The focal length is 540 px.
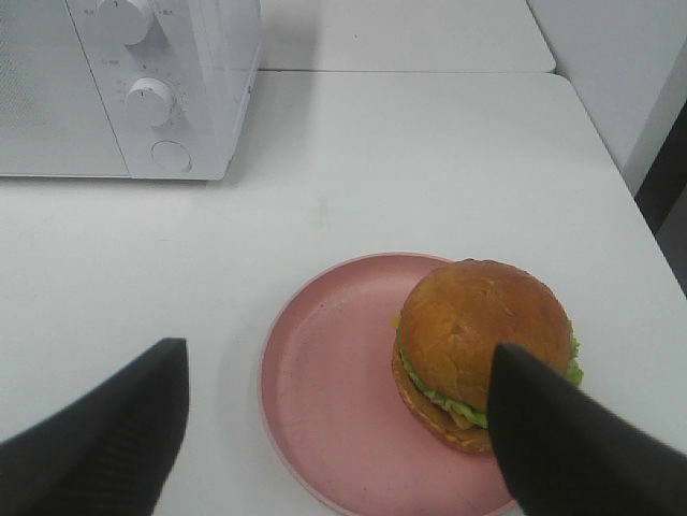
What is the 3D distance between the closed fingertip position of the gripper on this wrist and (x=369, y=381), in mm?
277

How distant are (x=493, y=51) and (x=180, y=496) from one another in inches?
25.65

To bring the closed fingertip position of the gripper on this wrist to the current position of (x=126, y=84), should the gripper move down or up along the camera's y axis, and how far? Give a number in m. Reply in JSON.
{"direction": "up", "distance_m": 0.160}

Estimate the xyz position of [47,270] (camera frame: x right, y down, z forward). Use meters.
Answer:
(-0.257, 0.028, 0.469)

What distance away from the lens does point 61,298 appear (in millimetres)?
448

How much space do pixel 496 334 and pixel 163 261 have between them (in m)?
0.300

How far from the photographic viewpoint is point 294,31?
2.555 ft

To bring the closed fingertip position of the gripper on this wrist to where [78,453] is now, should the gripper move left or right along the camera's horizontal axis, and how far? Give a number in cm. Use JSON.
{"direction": "left", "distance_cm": 3.5}

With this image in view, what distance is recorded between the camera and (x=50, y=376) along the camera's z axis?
398mm

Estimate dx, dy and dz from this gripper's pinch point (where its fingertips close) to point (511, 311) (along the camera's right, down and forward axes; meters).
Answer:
(0.098, 0.012, 0.195)

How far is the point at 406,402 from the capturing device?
14.31 inches

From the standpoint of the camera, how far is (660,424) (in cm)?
36.9

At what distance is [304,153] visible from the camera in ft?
1.913

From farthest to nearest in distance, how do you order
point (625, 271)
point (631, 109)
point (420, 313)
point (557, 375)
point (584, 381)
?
point (631, 109) > point (625, 271) > point (584, 381) > point (420, 313) > point (557, 375)

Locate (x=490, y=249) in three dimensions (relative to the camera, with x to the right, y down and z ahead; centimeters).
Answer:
(13.1, 1.1, 48.2)

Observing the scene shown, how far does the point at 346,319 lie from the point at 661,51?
386mm

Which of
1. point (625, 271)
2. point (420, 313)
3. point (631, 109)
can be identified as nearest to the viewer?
point (420, 313)

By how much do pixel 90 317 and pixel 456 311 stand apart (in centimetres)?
29.4

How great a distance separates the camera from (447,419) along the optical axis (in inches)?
13.38

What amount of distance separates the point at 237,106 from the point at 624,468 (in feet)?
1.779

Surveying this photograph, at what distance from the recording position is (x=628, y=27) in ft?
1.828

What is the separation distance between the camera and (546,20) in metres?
0.766

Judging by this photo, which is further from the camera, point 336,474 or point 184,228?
point 184,228

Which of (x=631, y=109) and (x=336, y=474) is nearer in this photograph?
(x=336, y=474)

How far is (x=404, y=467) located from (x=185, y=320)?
0.665 feet

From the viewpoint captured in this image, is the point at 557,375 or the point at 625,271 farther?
the point at 625,271

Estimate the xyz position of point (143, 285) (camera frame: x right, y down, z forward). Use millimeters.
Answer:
(-170, 40, 456)
